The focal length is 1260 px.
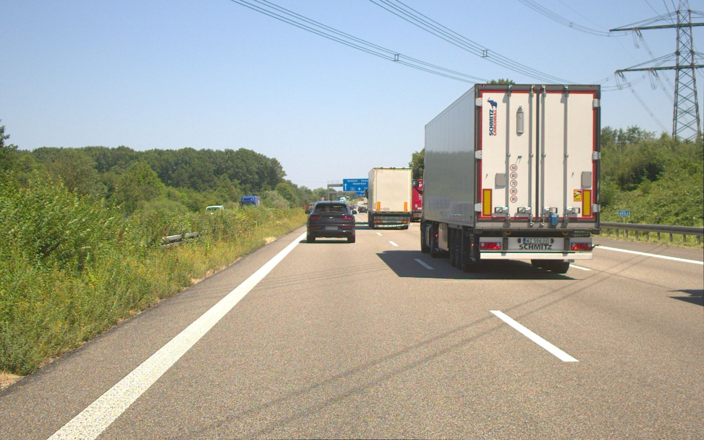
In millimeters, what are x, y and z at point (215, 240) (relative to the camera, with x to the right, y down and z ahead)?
(-3489, 647, 32677)

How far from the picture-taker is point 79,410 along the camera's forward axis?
30.4 feet

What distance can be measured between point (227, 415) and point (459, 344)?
5.13 metres

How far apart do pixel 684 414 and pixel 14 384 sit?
5.48m

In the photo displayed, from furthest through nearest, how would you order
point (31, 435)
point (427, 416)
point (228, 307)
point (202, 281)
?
point (202, 281) > point (228, 307) > point (427, 416) > point (31, 435)

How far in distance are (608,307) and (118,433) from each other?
1178 cm

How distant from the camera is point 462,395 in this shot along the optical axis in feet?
32.8

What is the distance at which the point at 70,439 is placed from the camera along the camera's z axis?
8120 mm

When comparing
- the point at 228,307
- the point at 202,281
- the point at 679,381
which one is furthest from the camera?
the point at 202,281

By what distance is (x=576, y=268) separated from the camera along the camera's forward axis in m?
27.5

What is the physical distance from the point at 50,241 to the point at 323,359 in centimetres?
580

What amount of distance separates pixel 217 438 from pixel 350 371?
3.36m

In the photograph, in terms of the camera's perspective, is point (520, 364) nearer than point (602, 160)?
Yes

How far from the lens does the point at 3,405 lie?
940 centimetres

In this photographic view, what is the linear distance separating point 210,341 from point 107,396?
408 centimetres

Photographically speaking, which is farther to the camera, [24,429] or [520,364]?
[520,364]

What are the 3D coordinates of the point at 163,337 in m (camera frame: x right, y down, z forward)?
(-2.11, 1.37, 14.27)

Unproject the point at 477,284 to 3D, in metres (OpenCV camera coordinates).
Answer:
(2.45, 1.32, 24.08)

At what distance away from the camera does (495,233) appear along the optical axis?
2469 centimetres

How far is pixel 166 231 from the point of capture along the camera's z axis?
27708 mm

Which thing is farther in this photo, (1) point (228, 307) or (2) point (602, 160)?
(2) point (602, 160)

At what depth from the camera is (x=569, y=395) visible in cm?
1004

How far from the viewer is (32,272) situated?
44.4 ft
